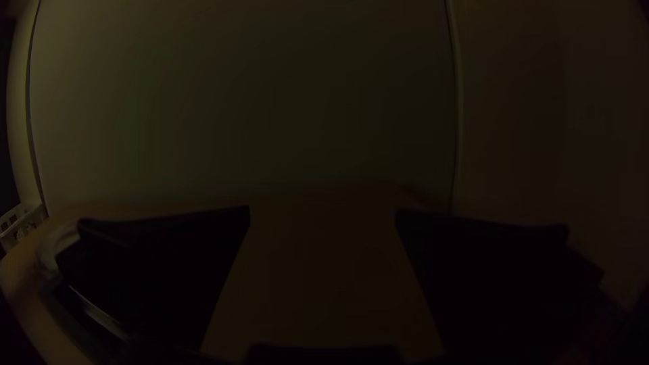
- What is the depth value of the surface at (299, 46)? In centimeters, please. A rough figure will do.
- About 53 cm
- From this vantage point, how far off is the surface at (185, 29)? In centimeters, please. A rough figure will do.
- About 47 cm
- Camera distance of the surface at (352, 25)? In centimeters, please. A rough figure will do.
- About 54 cm
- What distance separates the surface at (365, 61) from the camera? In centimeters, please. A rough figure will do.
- About 57 cm
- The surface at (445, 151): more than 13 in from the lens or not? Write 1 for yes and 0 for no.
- 1
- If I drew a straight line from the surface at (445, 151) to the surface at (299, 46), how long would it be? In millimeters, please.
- About 527 mm
